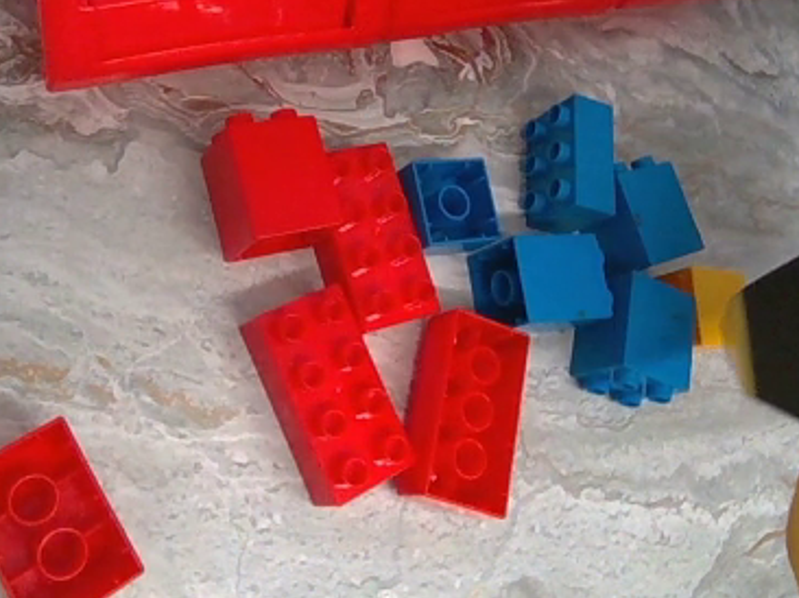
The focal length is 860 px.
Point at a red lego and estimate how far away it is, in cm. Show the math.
Location: (472, 361)
Edges: (451, 503), (478, 315)
Size in the image = sqrt((478 - 451)**2 + (503 - 315)**2) = 190 px
Physical size ~ 6.3 cm
Depth = focal length * physical size / size in the image = 860 * 6.3 / 190 = 28.5 cm
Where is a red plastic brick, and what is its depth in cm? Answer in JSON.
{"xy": [36, 505], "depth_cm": 22.6}
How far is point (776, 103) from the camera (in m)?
0.443
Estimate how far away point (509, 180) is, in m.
0.353
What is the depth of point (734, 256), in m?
0.395
